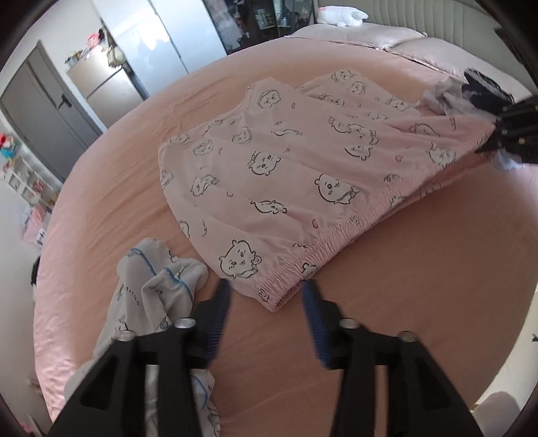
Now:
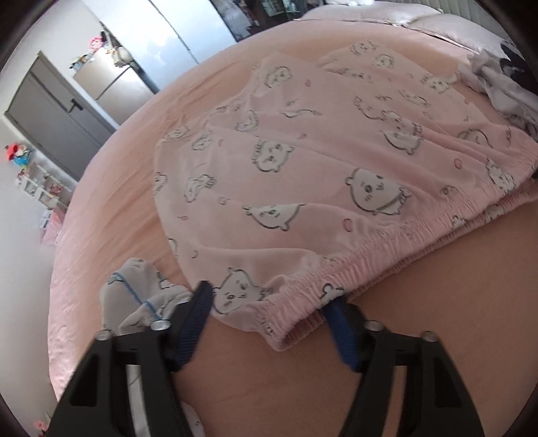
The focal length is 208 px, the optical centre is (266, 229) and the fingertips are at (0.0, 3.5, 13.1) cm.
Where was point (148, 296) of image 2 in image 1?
[163, 267]
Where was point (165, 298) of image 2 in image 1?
[180, 265]
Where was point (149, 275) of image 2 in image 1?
[162, 251]
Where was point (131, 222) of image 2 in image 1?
[135, 213]
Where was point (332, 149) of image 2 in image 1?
[307, 161]
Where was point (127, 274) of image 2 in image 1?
[145, 249]
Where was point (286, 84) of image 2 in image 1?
[276, 106]
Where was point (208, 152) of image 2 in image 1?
[208, 157]
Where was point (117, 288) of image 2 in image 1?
[137, 259]
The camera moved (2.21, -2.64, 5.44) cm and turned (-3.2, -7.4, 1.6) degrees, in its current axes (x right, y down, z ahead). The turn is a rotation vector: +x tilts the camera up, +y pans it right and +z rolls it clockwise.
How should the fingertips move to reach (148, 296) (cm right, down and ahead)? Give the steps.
Match in image 1: (163, 267)
Lens distortion: too large to triangulate
Depth by eye ≈ 14.8 cm
Right of the camera ≈ -9.9 cm
Down from the camera ≈ 5.7 cm
From the fingertips = (right, down, depth) - fingertips = (-9.9, 5.7, 14.8) - (0.0, 3.5, 13.1) = (-9.9, 2.2, 1.7) cm
Between the fingers? no
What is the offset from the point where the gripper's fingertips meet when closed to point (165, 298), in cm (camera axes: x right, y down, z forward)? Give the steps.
Match in image 1: (180, 265)
Lens distortion: too large to triangulate
Depth by eye ≈ 14.2 cm
Right of the camera ≈ -7.8 cm
Down from the camera ≈ 5.3 cm
From the fingertips = (right, down, depth) - fingertips = (-7.8, 5.3, 14.2) - (0.0, 3.5, 13.1) = (-7.8, 1.8, 1.1) cm
Between the fingers? no
